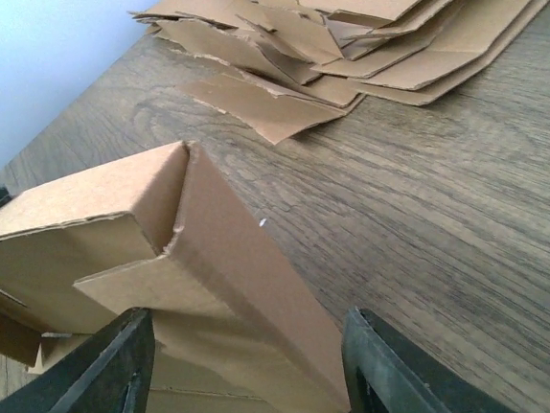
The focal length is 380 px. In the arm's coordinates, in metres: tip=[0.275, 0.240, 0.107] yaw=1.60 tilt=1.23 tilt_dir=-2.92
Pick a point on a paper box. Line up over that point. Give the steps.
Paper box: at (146, 229)
Going straight down, the gripper lands at: (248, 331)
Gap right in the image ≈ -0.004 m
Gap up in the image ≈ 0.008 m
Image right, in the arm's axes = (cos(yaw), sin(yaw)) = (cos(1.60), sin(1.60)) = (-0.029, 1.000)
Image up, in the arm's axes = (-sin(yaw), cos(yaw)) = (-1.000, -0.029)
Move = gap right × image right + gap up × image up = -0.004 × (-0.029, 1.000) + 0.008 × (-1.000, -0.029) = (-0.008, -0.004) m
New position = tip + move = (0.275, 0.240) + (-0.008, -0.004) = (0.267, 0.236) m
Length of the move = √((-0.008)² + (-0.004)²) = 0.009 m
Lined up before moving (within 0.02 m)? 0.009 < 0.02, so yes
